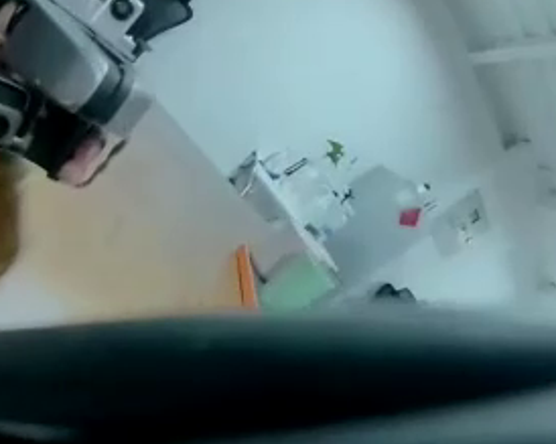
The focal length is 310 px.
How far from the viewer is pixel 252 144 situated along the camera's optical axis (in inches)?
94.54

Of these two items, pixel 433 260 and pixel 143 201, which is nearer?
pixel 143 201

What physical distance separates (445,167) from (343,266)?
1344 mm

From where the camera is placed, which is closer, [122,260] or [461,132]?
[122,260]

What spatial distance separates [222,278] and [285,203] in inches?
46.86

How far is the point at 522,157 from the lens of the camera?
2605 mm

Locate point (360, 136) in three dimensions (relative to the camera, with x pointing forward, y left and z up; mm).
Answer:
(2458, -649, 707)

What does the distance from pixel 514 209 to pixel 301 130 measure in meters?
2.357

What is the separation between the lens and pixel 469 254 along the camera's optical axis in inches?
108.72

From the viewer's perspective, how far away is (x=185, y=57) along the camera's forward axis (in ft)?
7.304

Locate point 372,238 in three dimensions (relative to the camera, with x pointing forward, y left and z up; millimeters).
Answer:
(2245, -709, -109)

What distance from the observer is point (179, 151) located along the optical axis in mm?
650

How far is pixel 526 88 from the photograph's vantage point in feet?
6.969

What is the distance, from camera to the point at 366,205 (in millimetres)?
2343

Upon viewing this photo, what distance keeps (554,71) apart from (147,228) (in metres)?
2.863

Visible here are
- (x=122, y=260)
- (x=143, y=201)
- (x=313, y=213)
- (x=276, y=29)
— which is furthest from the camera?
(x=276, y=29)

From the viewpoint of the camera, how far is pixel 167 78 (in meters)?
2.248

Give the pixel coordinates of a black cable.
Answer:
(380, 430)
